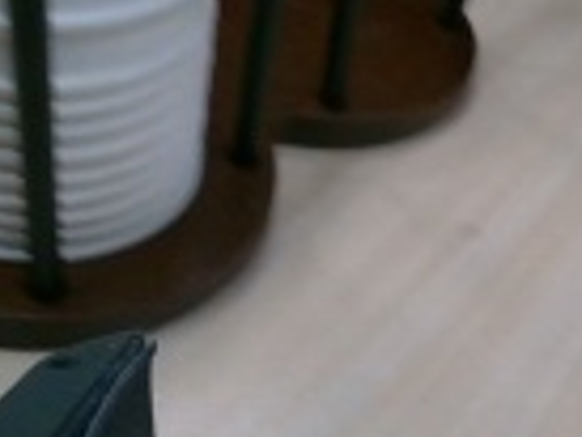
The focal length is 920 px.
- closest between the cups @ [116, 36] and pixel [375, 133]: The cups @ [116, 36].
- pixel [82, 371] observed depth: 9.1 centimeters.
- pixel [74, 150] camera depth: 18.4 centimeters.
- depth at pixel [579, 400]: 20.7 centimeters.
